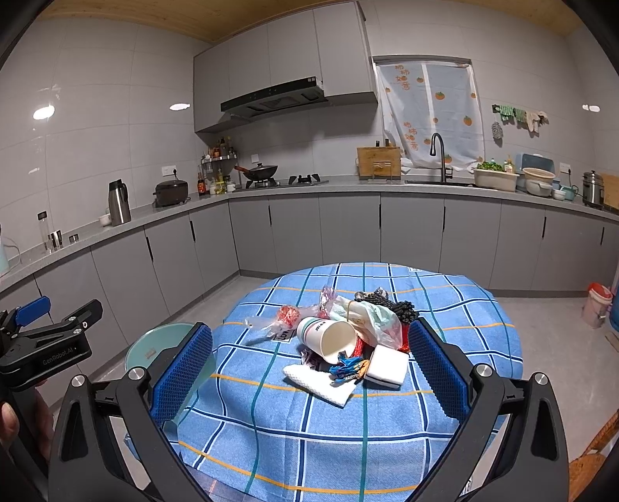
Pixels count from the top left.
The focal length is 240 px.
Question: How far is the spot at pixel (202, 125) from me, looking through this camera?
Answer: 204.3 cm

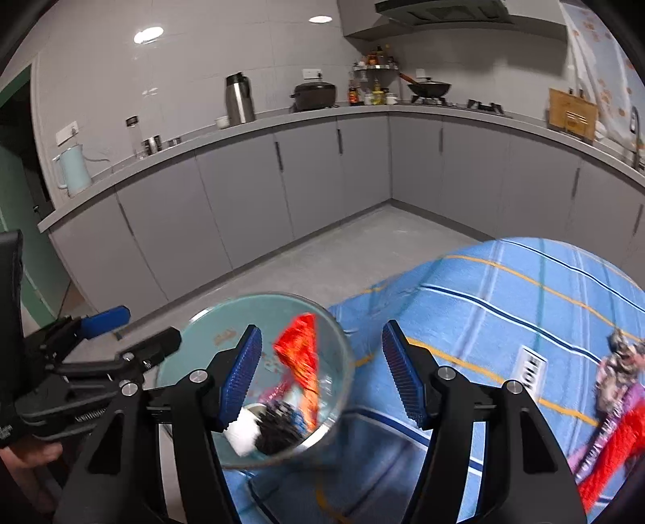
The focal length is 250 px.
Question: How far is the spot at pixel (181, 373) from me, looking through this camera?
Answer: 25.6 cm

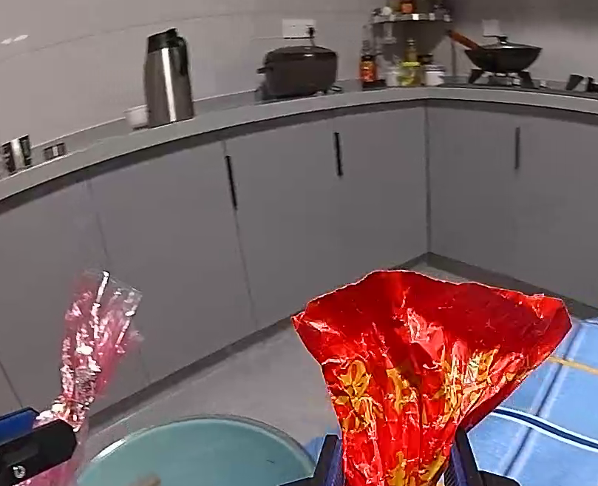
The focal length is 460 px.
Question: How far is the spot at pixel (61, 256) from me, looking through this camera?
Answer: 106.5 cm

